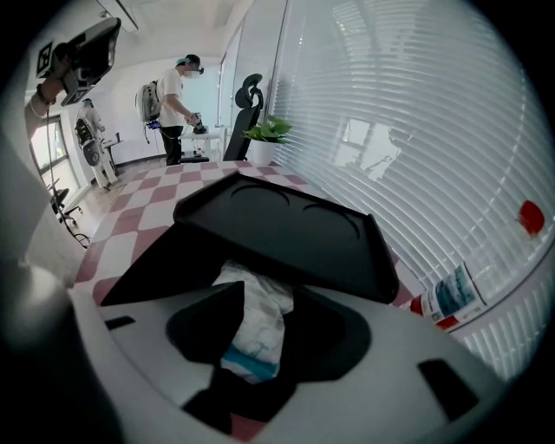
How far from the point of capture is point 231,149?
2.450 feet

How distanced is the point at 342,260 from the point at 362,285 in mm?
32

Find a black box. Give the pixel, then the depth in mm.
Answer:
(286, 227), 152 mm

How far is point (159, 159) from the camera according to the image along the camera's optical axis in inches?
89.66

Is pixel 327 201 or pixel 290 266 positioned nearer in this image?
pixel 290 266

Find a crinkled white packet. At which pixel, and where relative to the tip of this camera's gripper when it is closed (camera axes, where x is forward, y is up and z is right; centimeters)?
(257, 319), offset (-1.0, -3.2, -0.6)

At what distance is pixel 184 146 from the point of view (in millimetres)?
2371

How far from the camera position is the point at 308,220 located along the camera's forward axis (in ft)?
0.55

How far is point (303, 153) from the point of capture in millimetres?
510

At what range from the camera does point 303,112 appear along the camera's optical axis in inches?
17.44

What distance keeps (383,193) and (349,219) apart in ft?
0.68

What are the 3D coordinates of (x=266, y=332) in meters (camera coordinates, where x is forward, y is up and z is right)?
(0.090, -0.094, -0.004)

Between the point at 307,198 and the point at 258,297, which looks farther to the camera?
the point at 307,198

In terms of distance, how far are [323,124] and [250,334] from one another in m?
0.57

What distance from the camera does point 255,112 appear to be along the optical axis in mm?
484

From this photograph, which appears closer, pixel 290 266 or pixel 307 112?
pixel 290 266

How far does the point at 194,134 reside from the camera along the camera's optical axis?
3.814 feet

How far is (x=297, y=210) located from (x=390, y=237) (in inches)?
11.68

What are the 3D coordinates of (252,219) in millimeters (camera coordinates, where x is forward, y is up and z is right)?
(153, 1, -23)
